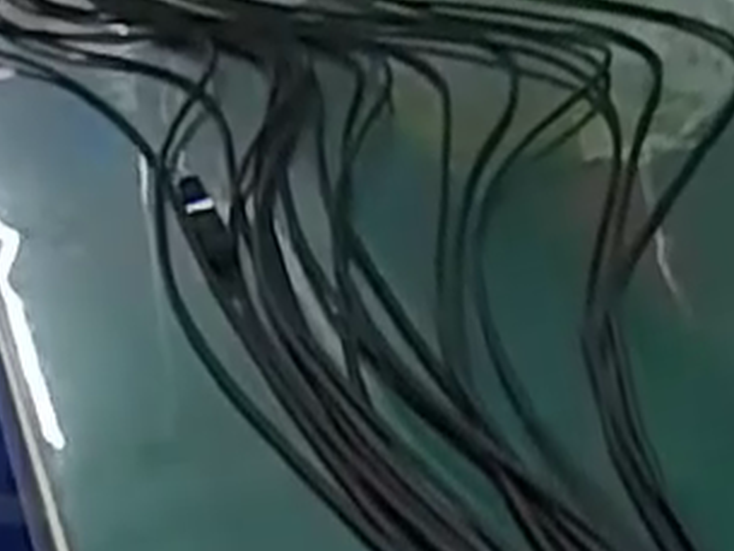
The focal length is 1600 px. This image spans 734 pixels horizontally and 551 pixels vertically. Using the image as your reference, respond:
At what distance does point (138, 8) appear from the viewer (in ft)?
3.194

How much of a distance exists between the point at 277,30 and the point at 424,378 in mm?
437

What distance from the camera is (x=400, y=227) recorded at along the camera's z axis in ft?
2.843

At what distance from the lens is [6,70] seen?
0.922 metres

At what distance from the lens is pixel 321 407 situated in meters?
0.600

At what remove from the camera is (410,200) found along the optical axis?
87.2 cm

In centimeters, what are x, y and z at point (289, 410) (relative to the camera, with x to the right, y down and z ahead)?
(-2.9, 5.1, 61.1)

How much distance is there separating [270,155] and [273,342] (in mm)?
221

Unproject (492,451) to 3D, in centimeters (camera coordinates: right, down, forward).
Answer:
(4.4, 6.2, 56.2)

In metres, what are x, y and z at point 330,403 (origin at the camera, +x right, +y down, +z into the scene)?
(-0.013, 0.048, 0.599)

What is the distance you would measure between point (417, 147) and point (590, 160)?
0.099 meters

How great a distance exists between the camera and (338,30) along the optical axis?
0.995 metres

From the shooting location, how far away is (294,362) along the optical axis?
0.629 meters

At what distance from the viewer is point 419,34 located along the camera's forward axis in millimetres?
1013

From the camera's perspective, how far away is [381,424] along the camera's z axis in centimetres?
57.8
